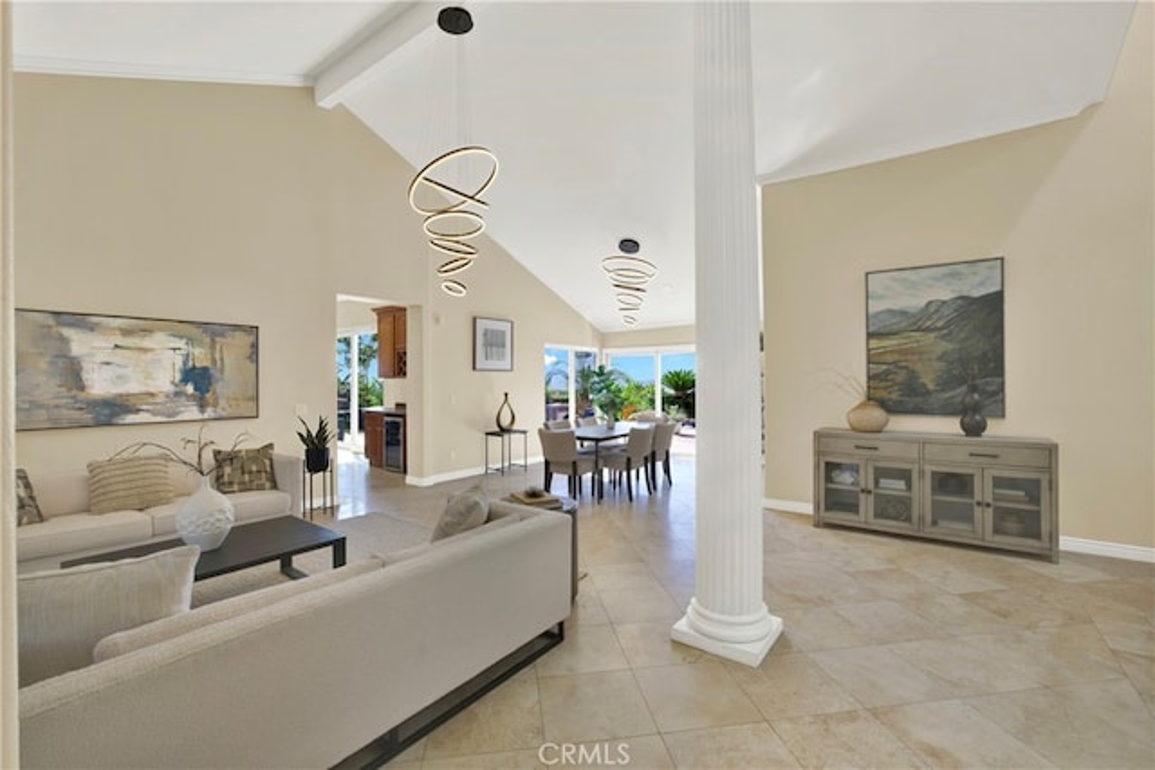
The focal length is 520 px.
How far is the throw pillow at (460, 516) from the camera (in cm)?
266.8
